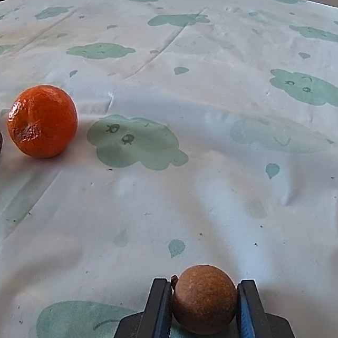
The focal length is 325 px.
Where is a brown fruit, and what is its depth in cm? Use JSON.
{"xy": [204, 298], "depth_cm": 10.8}
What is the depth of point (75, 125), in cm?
17.2
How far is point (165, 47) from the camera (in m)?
0.266
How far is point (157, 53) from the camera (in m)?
0.259
